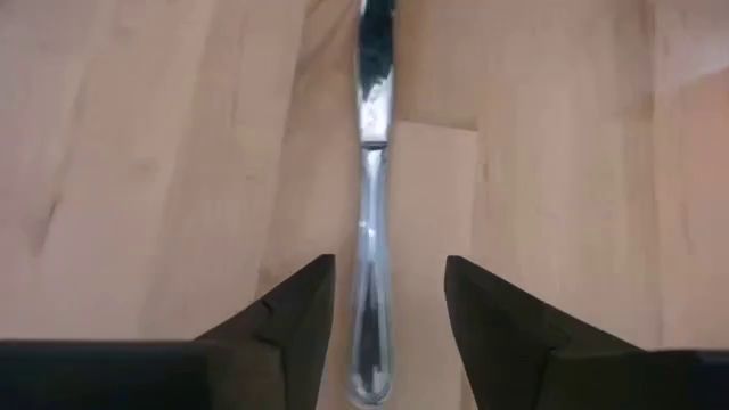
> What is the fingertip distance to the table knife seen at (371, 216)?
Roughly 6.0 cm.
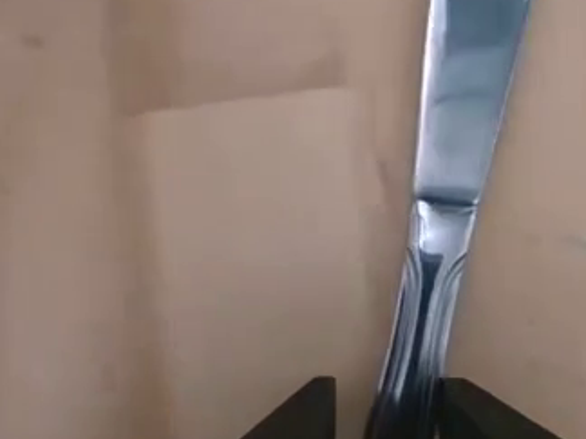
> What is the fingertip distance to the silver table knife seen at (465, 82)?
Roughly 6.2 cm.
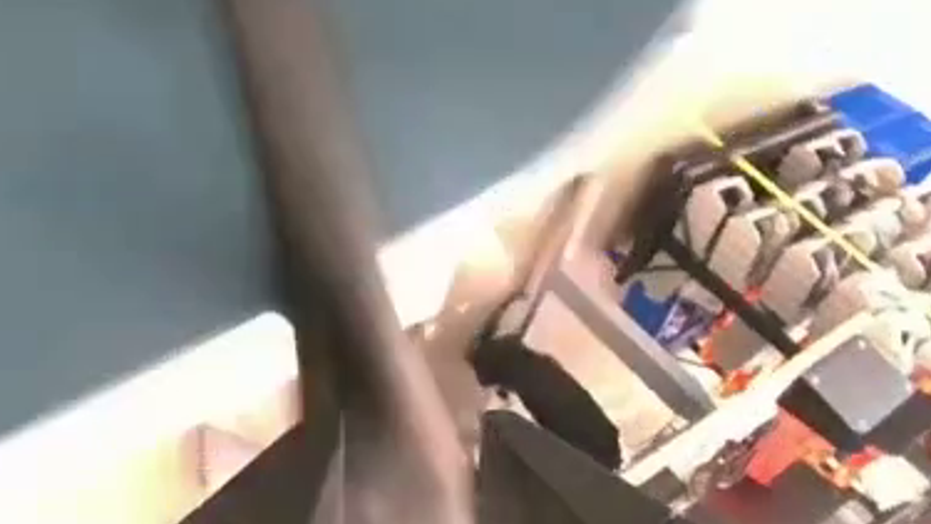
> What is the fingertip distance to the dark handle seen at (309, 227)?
Roughly 3.9 cm.
